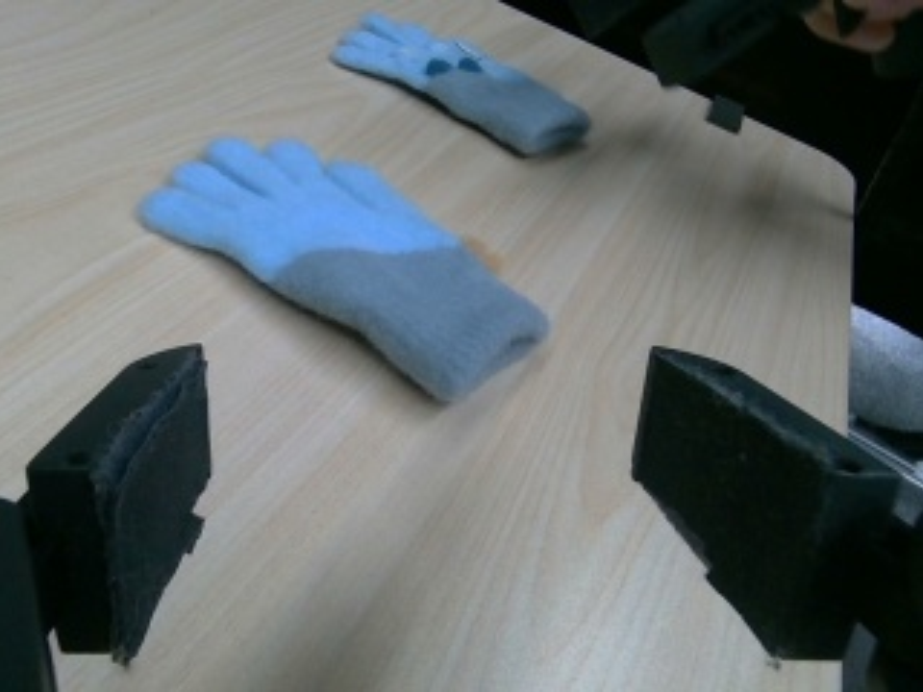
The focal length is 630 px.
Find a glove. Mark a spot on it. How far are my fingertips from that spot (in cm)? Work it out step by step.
Where the fingertips would meet: at (422, 387), depth ~ 11.4 cm
Glove: at (307, 220), depth ~ 20.8 cm
Forward = object depth - fingertip depth = 20.8 - 11.4 = 9.4 cm
Right of the fingertips ~ -3.0 cm
Down from the fingertips ~ -4.9 cm
Total distance = sqrt(forward**2 + right**2 + down**2) = sqrt(9.4**2 + (-3.0)**2 + (-4.9)**2) = 11.0 cm
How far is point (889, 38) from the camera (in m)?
0.25
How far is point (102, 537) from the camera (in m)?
0.07
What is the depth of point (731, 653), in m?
0.15
